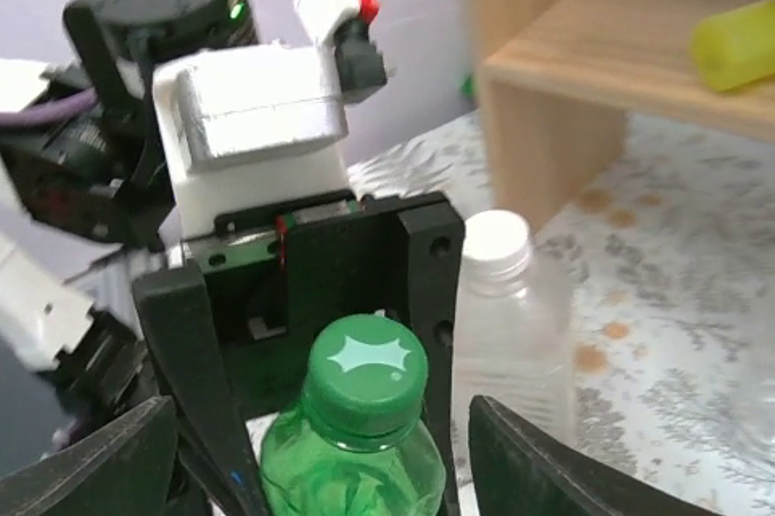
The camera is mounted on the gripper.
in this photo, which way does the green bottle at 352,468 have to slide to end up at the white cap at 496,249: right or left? Right
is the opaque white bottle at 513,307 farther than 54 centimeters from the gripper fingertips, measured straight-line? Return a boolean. False
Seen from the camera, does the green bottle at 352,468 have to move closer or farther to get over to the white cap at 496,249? Farther
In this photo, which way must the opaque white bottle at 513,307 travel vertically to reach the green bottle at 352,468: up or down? Down
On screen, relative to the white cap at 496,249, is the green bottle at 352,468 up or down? Down
